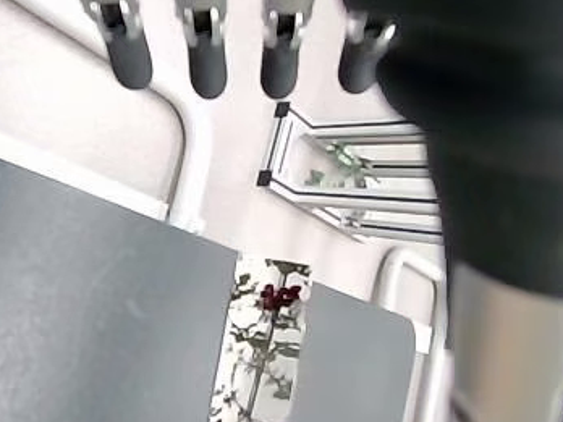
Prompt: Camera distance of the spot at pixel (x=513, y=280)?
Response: around 6.3cm

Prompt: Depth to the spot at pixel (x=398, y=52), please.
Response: around 6.6cm

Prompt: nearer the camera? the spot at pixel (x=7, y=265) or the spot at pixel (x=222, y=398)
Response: the spot at pixel (x=7, y=265)

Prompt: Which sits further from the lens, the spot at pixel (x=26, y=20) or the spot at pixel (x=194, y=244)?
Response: the spot at pixel (x=26, y=20)

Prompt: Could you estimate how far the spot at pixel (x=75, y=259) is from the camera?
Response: around 29.8cm

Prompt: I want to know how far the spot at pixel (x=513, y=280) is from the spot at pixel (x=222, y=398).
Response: around 36.9cm

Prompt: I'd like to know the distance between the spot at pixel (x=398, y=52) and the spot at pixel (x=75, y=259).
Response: around 27.7cm

